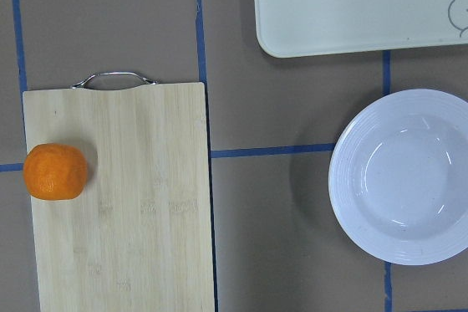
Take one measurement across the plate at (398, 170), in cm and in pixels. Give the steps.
True size ≈ 21.7 cm
Opposite edges: (398, 92), (398, 263)
Size in the image = 263 − 92 = 171 px
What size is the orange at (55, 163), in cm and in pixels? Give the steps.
True size ≈ 6.7 cm
Opposite edges: (55, 143), (55, 199)
Size in the image = 199 − 143 = 56 px
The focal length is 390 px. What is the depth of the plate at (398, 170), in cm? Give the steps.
Depth = focal length × true size ÷ size in the image = 390 × 21.7 ÷ 171 = 49.5 cm
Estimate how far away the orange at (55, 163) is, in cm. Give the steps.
Depth = focal length × true size ÷ size in the image = 390 × 6.7 ÷ 56 = 46.7 cm
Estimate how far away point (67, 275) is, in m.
0.53
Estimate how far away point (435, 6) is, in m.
0.50
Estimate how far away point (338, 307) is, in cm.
53.9
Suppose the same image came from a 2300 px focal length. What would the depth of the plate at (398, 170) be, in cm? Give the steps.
Depth = focal length × true size ÷ size in the image = 2300 × 21.7 ÷ 171 = 291.9 cm
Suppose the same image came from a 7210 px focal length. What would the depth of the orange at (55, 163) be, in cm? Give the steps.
Depth = focal length × true size ÷ size in the image = 7210 × 6.7 ÷ 56 = 862.6 cm
